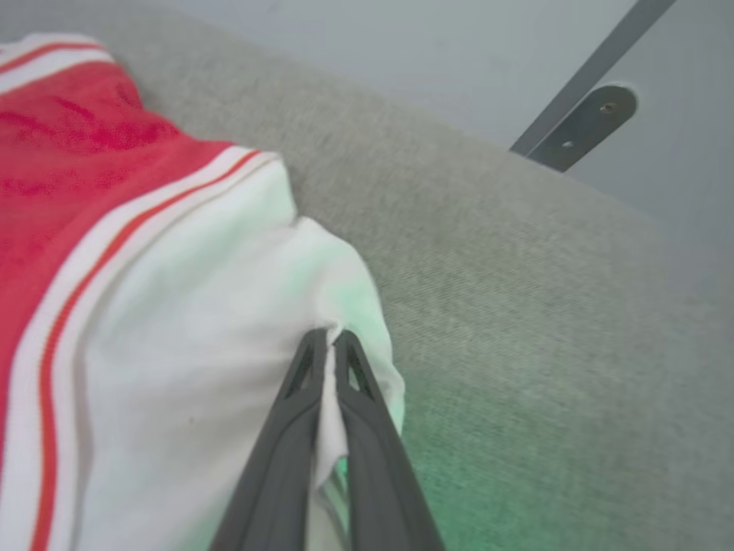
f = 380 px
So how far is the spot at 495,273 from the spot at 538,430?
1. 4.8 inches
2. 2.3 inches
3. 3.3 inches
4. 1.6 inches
2

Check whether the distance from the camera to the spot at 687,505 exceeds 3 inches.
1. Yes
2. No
1

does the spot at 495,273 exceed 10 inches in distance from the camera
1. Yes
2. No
2

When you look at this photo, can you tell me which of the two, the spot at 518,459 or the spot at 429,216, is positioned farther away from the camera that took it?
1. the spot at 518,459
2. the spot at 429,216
2

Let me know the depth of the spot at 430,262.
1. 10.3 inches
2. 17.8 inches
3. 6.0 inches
3

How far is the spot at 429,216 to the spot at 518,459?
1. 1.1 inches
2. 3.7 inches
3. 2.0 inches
2

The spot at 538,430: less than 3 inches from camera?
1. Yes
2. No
2

